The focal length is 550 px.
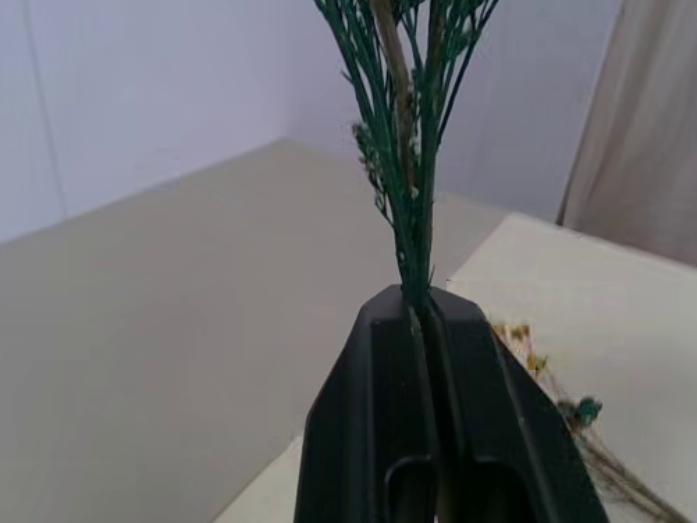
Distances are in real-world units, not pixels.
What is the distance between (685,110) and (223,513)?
1221 mm

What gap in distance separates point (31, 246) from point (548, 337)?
0.511m

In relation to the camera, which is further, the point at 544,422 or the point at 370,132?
the point at 370,132

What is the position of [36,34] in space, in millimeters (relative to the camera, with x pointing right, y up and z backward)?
(-280, 205, -491)

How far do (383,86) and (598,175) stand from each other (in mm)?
1326

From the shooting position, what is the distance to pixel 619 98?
1.178 m

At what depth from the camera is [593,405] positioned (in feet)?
1.345

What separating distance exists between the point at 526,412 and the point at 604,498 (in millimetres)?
343

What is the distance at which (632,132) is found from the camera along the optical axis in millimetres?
1198

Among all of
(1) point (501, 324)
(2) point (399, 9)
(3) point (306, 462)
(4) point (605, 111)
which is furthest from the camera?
(4) point (605, 111)

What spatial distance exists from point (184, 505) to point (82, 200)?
383mm

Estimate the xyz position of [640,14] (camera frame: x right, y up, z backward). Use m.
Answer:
(0.595, 0.504, -1.090)

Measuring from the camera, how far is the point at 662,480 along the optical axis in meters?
0.363

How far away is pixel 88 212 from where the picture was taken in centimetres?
62.2

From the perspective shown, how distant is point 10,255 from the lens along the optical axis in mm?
537

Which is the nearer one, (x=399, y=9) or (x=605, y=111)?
(x=399, y=9)

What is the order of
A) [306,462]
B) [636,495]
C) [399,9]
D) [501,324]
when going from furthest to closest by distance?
[501,324] → [636,495] → [399,9] → [306,462]

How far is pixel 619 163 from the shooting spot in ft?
4.057

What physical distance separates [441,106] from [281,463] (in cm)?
31.7

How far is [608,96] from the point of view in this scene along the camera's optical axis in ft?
3.891

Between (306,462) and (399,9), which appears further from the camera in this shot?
(399,9)

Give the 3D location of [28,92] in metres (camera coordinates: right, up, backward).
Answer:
(-0.294, 0.156, -0.502)

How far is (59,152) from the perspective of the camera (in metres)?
0.546
